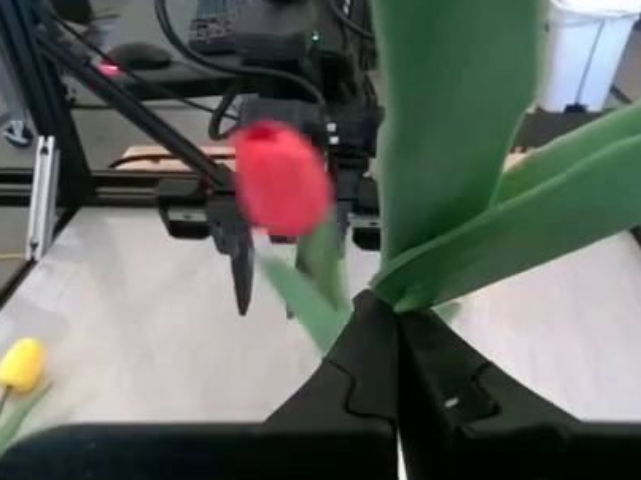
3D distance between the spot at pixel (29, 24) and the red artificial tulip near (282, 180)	50.5cm
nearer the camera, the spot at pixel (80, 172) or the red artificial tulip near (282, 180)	the red artificial tulip near (282, 180)
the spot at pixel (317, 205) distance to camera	20.9cm
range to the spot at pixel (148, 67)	90.1cm
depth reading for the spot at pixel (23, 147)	258.6cm
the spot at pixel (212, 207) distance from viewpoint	36.2cm
